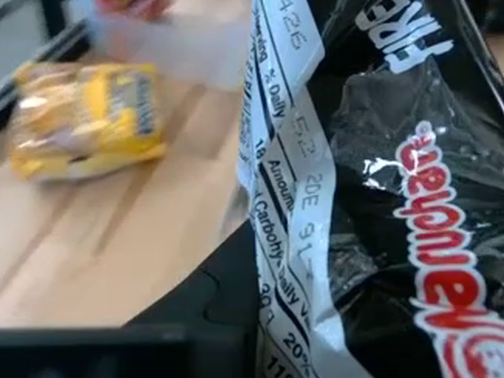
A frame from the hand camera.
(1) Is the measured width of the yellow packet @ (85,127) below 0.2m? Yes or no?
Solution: Yes
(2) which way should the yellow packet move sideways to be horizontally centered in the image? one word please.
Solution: Right
